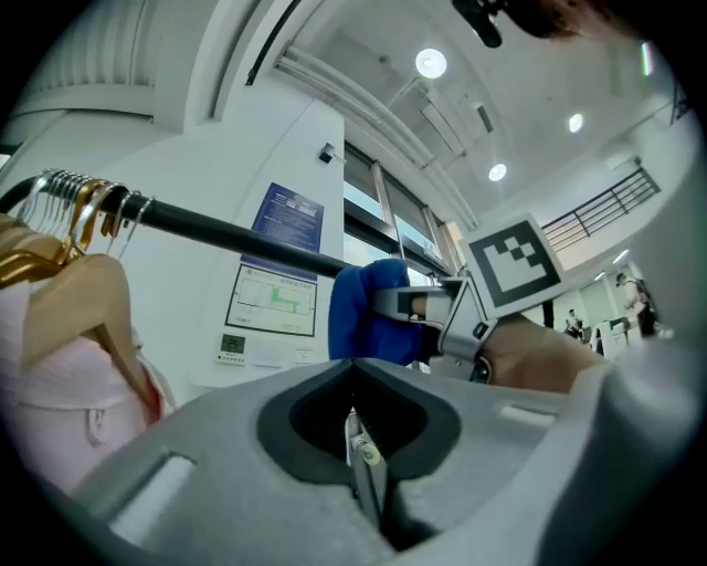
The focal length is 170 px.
Question: How distant is pixel [224, 219] from pixel [377, 209]? Measure in centimetres.
Answer: 202.6 cm

Question: Say whether pixel [224, 219] sits closer to the lens than pixel [430, 140] does.
Answer: yes

Question: How much distance separates the camera from pixel [264, 243]? Measure in centimetres.
Answer: 14.4 cm

Question: So how far away from us is pixel [391, 175] in this picture? Measure in centimetres.
Answer: 297.1 cm

Question: Looking from the camera, how much further away is pixel [377, 209] than pixel [456, 337]? Measure in centimetres.
Answer: 209.8 cm

